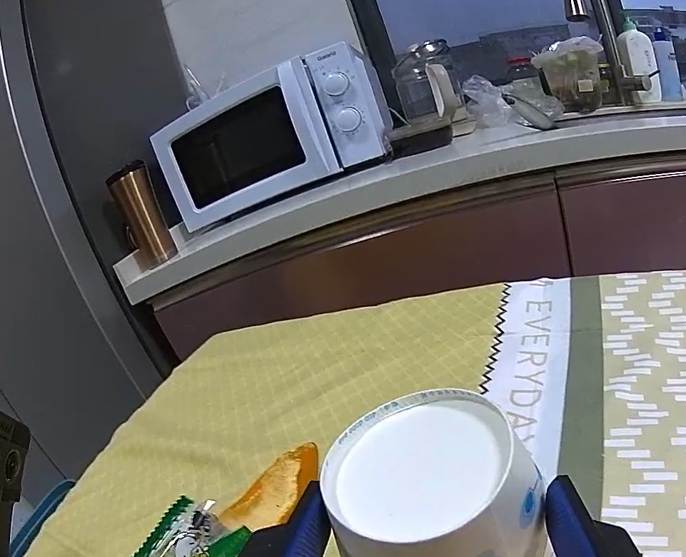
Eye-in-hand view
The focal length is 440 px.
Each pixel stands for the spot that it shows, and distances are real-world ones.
distance from the point at (x=311, y=211) to the point at (x=388, y=205) is roughly 11.5 centimeters
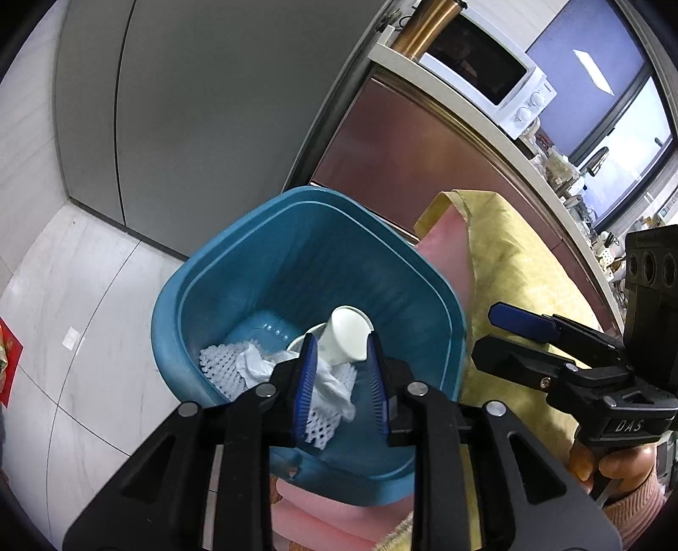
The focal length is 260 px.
distance from the point at (x=215, y=96) to the point at (x=232, y=243) is roughly 39.2 centimeters
